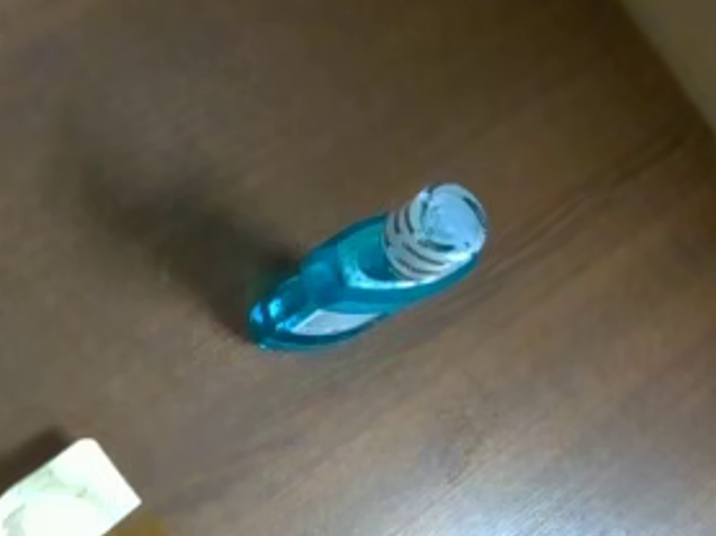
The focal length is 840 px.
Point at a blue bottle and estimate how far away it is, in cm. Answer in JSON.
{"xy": [400, 253], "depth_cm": 33.0}
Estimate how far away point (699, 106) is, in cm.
58.3
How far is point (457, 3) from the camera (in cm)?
55.4
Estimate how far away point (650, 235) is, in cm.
55.0
